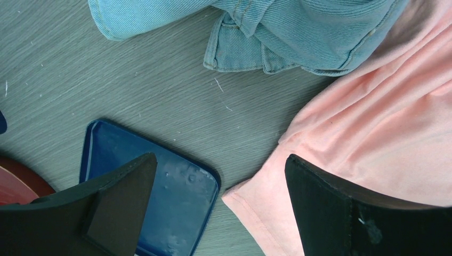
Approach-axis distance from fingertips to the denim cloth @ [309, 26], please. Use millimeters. 59 mm
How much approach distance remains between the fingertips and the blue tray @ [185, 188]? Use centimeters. 4.8 cm
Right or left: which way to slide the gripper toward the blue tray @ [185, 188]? left
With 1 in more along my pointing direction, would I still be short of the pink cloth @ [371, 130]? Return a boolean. true
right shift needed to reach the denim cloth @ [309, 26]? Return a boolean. true
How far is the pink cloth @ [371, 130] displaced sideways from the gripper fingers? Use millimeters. right by 137 mm
